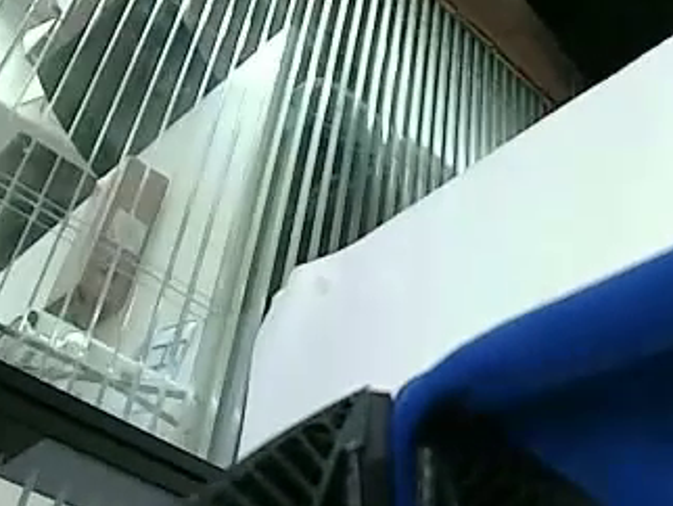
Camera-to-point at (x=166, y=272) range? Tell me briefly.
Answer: 84.4 cm.
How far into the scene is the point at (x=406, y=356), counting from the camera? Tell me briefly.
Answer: About 62.0 cm from the camera.
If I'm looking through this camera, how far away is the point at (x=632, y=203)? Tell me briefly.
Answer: The depth is 52.8 cm.
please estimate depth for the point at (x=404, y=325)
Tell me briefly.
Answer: Estimated at 64.1 cm.
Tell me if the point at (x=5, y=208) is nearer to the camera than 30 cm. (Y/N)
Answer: N
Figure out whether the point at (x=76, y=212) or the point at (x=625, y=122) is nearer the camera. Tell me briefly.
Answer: The point at (x=625, y=122), I think.
